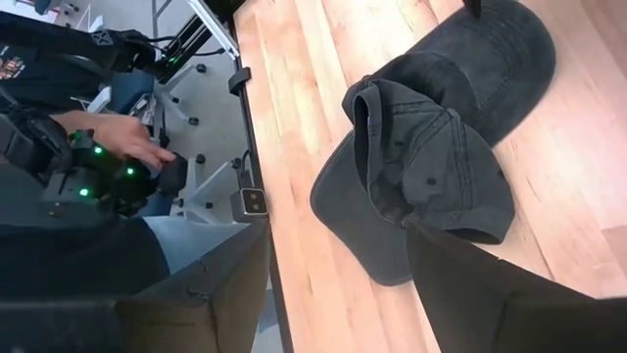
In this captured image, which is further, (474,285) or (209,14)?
(209,14)

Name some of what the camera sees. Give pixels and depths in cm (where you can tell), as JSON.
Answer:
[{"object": "lit controller", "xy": [117, 168]}, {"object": "caps", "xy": [374, 243], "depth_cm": 37.6}]

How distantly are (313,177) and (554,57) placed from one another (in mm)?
310

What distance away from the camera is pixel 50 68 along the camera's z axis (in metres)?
1.923

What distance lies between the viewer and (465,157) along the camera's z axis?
297 millimetres

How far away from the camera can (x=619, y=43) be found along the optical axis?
0.281 metres

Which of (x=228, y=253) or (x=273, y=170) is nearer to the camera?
(x=228, y=253)

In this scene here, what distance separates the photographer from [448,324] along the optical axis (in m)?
0.081

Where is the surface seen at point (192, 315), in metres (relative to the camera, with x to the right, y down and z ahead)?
(-0.018, 0.021, 0.049)

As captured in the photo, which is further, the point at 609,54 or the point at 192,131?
the point at 192,131

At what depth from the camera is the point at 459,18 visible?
34.2 cm

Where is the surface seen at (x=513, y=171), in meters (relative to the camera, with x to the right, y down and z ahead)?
(0.205, -0.008, 0.317)

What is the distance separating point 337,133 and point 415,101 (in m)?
0.160

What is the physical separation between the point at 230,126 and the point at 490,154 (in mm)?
1834

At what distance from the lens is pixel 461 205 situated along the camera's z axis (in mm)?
311

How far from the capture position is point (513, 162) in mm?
318

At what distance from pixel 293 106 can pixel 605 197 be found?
402mm

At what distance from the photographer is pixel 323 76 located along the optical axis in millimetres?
489
